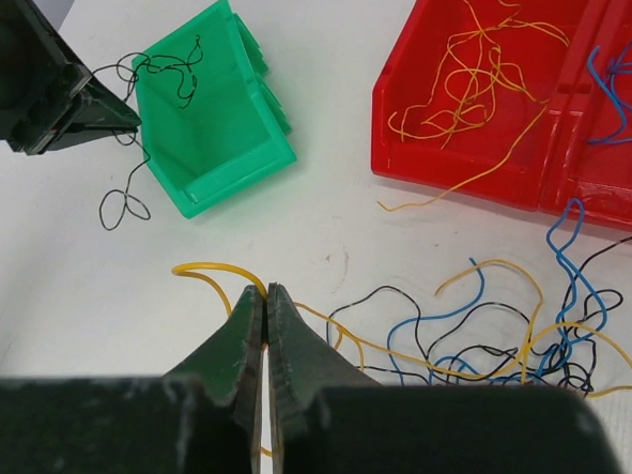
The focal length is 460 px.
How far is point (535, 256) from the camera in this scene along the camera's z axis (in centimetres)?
33.0

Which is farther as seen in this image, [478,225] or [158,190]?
[158,190]

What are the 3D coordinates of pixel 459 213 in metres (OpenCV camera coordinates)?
(0.107, -0.018, 0.360)

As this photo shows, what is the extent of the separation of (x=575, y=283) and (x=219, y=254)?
0.283 m

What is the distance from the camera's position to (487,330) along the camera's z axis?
0.323 meters

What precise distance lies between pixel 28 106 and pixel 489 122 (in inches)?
13.08

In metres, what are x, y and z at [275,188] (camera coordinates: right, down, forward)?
(-0.039, -0.045, 0.434)

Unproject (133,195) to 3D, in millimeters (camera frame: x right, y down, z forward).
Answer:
(-209, -48, 508)

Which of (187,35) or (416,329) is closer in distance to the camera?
(416,329)

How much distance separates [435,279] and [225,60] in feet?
1.043

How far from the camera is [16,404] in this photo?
0.030 m

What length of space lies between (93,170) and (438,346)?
454mm

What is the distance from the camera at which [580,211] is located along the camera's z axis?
11.63 inches

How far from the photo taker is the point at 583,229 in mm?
325

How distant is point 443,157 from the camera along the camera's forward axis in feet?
1.083

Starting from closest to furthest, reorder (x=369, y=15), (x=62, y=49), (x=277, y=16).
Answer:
(x=62, y=49)
(x=369, y=15)
(x=277, y=16)

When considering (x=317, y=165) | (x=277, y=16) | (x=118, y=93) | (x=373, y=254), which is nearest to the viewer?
(x=373, y=254)

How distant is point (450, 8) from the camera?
37.6cm

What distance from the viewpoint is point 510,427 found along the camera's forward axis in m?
0.032

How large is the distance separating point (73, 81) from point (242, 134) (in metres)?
0.209

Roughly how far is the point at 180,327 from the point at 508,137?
31.7cm

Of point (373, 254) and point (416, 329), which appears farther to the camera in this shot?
point (373, 254)

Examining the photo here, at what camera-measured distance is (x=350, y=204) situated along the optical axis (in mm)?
398
